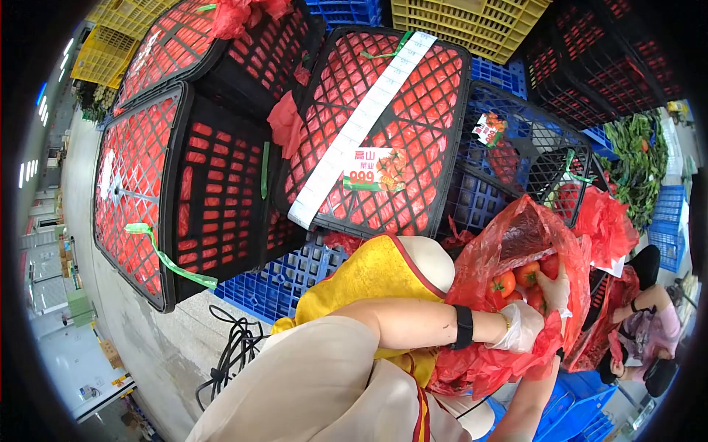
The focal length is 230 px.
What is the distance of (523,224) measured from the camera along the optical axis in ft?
1.463

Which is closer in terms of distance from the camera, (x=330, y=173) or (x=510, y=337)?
(x=510, y=337)

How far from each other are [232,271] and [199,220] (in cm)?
14.9

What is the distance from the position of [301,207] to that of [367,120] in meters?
0.218

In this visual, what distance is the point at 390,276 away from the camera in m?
0.308

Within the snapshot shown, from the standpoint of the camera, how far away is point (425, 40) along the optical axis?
376mm

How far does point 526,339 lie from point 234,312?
3.949 ft

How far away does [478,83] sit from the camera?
58.5 centimetres

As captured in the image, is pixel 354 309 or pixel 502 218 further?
pixel 502 218

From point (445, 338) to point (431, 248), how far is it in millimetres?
131

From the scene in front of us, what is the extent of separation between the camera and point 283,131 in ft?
1.399

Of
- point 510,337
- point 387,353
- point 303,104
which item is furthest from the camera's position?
point 303,104

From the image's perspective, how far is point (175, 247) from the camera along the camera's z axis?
0.234 metres

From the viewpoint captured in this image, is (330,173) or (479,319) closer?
(479,319)

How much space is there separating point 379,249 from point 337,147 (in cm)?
22.6

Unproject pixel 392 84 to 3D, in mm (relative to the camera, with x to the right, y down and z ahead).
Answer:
(62, -294, 404)

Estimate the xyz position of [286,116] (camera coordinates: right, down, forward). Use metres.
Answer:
(-0.162, -0.233, 0.422)

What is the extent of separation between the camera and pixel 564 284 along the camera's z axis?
1.077 ft

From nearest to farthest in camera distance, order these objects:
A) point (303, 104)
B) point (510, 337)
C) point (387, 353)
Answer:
point (510, 337)
point (387, 353)
point (303, 104)

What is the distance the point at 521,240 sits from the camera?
0.456 m

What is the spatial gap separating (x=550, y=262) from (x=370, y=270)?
1.469 ft

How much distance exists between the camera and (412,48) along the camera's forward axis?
1.264 feet

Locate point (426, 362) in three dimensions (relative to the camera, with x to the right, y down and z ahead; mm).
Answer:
(138, 298, 413)
